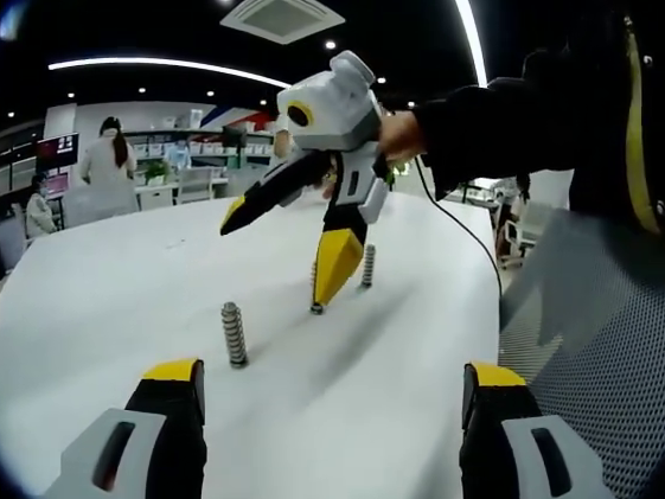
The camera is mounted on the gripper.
Q1. Depth-wise, which is further back, point (243, 285) or point (366, 194)?
A1. It's point (243, 285).

Q2. What's farther from the viewpoint: point (224, 139) or point (415, 140)?
A2. Point (224, 139) is the more distant one.

Q3. i need the depth for point (545, 320)
A3. I'd say 19.0 cm.

Q4. Order point (139, 145) and point (453, 429) by distance to the camera: which is closest?
A4. I'd say point (453, 429).

